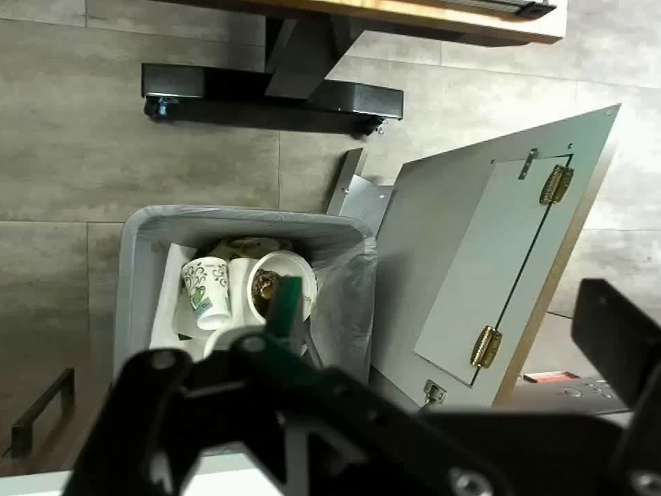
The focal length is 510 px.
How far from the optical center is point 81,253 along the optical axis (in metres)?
1.27

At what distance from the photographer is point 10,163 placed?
1214mm

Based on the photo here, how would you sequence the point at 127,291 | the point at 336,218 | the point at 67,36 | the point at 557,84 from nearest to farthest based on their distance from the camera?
the point at 127,291 < the point at 336,218 < the point at 67,36 < the point at 557,84

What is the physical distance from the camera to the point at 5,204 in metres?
1.22

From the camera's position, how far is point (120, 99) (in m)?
1.26

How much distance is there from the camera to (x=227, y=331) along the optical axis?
972 mm

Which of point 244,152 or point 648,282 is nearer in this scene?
point 244,152

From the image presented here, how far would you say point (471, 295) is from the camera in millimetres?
737

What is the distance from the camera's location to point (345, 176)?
1.34 m

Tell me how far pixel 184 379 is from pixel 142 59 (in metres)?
1.33

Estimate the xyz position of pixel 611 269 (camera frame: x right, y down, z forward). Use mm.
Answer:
(946, 73, 1679)

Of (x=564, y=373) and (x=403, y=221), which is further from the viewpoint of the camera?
(x=403, y=221)

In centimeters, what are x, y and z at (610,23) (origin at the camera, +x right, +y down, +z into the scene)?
(91.2, -73.3, 163.0)

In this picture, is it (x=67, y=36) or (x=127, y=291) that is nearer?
(x=127, y=291)

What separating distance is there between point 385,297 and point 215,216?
404 millimetres

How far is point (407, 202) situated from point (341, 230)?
35.2 centimetres

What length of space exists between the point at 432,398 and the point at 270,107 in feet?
2.52

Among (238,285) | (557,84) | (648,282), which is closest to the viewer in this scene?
(238,285)

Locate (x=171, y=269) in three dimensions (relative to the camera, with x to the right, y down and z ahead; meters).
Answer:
(-0.288, 0.039, 0.920)

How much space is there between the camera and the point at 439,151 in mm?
1488

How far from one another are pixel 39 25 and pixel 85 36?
100 mm

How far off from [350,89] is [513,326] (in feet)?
2.65

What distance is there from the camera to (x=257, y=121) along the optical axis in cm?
127.8
